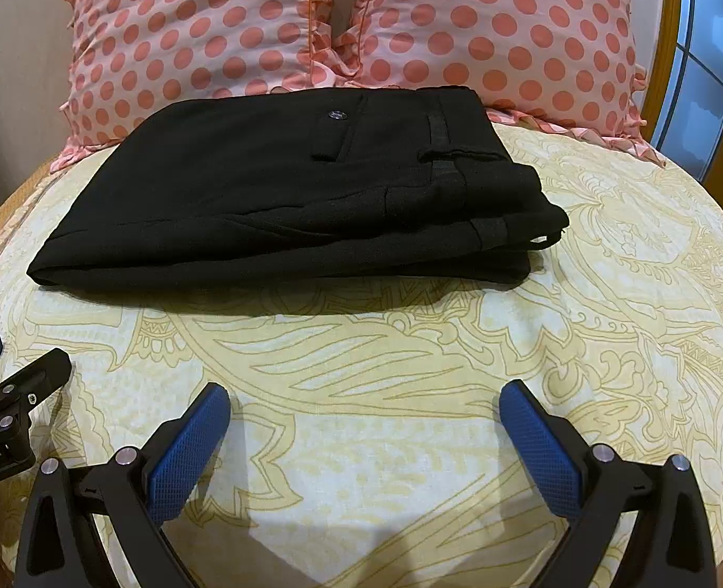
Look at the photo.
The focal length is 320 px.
Estimate depth: the surface at (422, 384).
Answer:
0.118 metres
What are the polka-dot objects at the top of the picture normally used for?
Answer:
They are pillows, used to support the head while resting or sleeping.
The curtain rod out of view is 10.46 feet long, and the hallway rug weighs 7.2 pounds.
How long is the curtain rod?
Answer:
The curtain rod is 10.46 feet long.
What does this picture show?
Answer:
A folded pair of black pants lies on a cream and yellow patterned bedspread in front of two polka-dot pillows, with gripper fingers visible at the bottom.
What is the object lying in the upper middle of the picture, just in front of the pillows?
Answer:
It is a folded pair of black pants.
